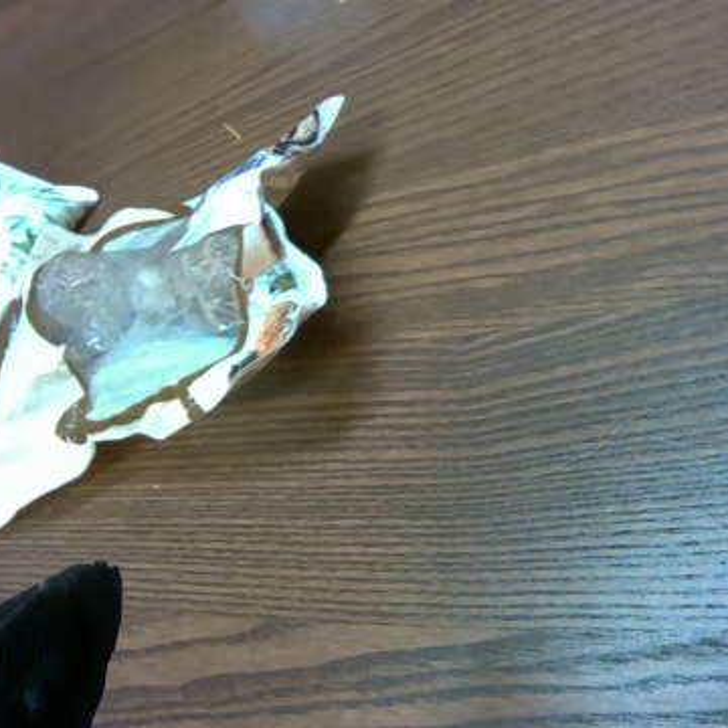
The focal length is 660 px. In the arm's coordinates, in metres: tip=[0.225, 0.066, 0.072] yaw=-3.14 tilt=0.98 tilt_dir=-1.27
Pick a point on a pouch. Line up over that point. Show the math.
Pouch: pixel (136, 322)
Going straight down, the gripper lands at: (569, 648)
Offset right in the image ≈ -0.143 m
Offset up in the image ≈ 0.111 m
Image right, in the arm's axes = (cos(yaw), sin(yaw)) = (cos(-3.14), sin(-3.14)) = (-1.000, -0.002)
Image up, in the arm's axes = (-sin(yaw), cos(yaw)) = (0.002, -1.000)
Move = offset right * image right + offset up * image up = -0.143 * (-1.000, -0.002) + 0.111 * (0.002, -1.000) = (0.143, -0.111) m
Goal = tip + move = (0.225, 0.066) + (0.143, -0.111) = (0.368, -0.045) m
Distance to move = sqrt(0.143^2 + (-0.111)^2) = 0.181 m
Already lined up (within 0.02 m)? 0.181 >= 0.02, so no
